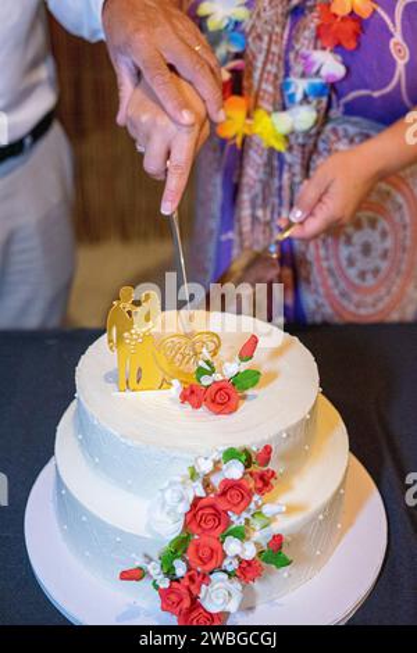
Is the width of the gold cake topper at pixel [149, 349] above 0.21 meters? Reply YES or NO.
NO.
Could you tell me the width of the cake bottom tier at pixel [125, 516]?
0.29 meters.
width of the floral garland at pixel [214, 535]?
0.14 meters.
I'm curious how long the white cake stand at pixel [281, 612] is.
0.36 meters.
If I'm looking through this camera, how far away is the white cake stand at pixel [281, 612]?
1.35 meters.
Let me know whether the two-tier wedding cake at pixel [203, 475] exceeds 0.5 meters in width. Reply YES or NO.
NO.
